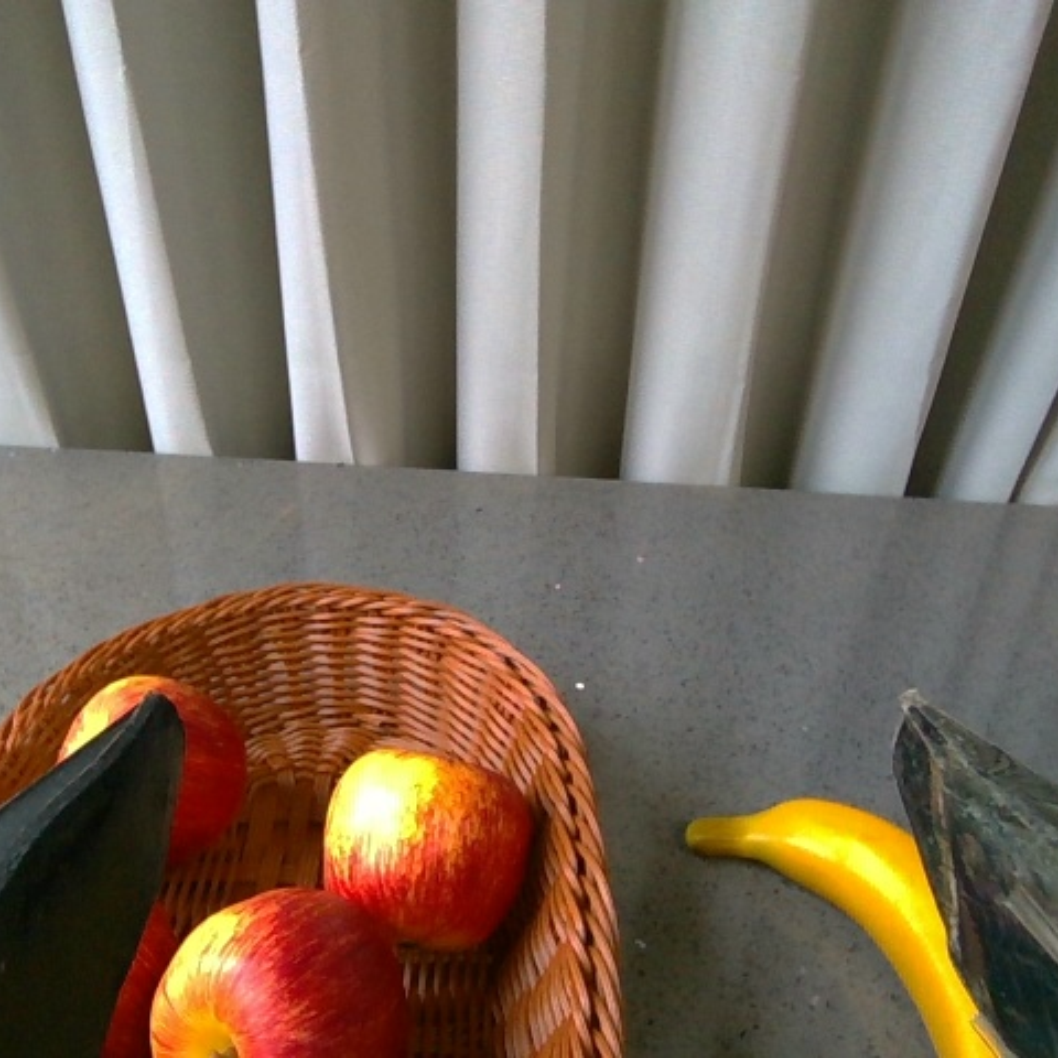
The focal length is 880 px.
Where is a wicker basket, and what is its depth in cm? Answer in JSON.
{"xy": [331, 671], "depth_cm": 42.9}
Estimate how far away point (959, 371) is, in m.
0.635
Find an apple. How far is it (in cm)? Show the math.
Position in the image: (287, 975)
Opposite edges: (166, 973), (402, 973)
Apparent size = 402 - 166 = 236 px
Real size ≈ 6.8 cm
Distance = focal length · real size / apparent size = 880 · 6.8 / 236 = 25.4 cm
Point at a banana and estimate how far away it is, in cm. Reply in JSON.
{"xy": [836, 849], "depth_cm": 35.1}
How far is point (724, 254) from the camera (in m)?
0.580
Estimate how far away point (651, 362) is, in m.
0.646
